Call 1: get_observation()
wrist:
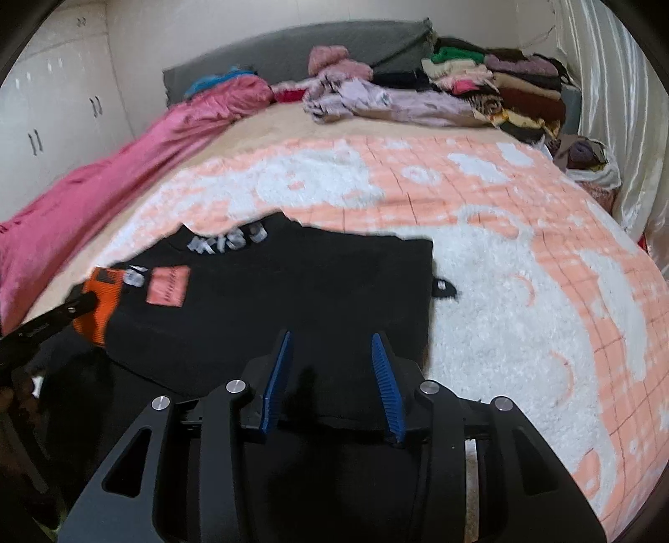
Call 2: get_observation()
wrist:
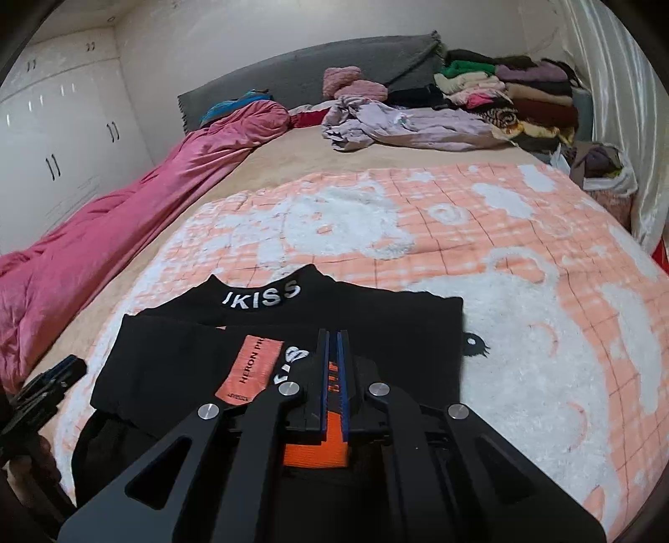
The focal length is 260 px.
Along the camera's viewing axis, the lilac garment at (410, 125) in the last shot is 734 mm out.
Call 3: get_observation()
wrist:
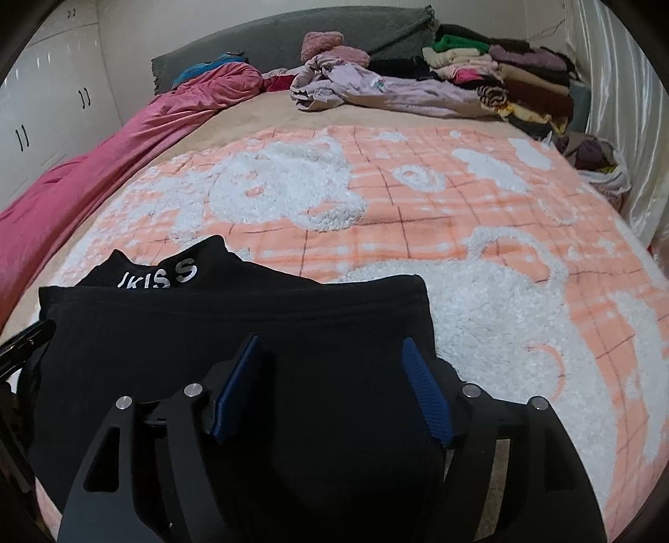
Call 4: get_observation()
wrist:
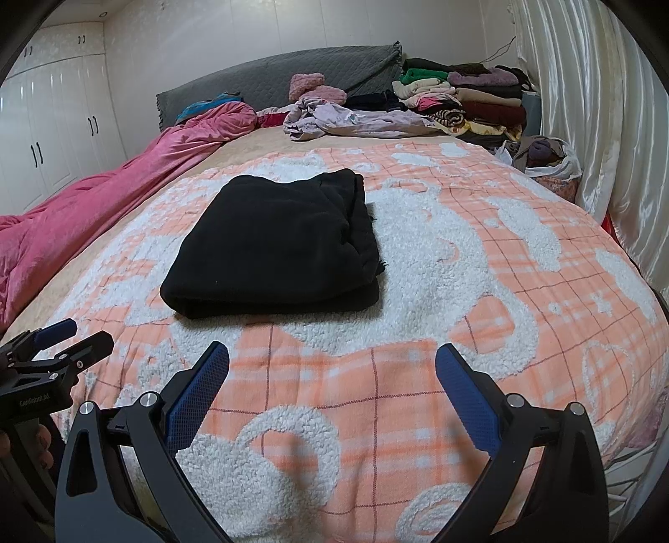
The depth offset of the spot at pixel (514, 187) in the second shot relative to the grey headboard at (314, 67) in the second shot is -1032 mm.
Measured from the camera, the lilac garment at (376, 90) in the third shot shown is 585 mm away.
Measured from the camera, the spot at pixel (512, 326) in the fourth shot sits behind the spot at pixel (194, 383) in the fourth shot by 95 mm.
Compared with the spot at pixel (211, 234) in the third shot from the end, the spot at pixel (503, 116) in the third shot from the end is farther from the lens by 509 mm.
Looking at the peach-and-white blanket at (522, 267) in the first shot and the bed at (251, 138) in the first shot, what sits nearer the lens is the peach-and-white blanket.
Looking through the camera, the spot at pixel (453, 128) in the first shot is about 571 mm away.
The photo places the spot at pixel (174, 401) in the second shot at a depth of 181 mm.
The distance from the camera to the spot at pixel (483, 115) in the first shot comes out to 1052 mm.
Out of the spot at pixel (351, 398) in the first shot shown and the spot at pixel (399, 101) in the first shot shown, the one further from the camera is the spot at pixel (399, 101) in the first shot shown.
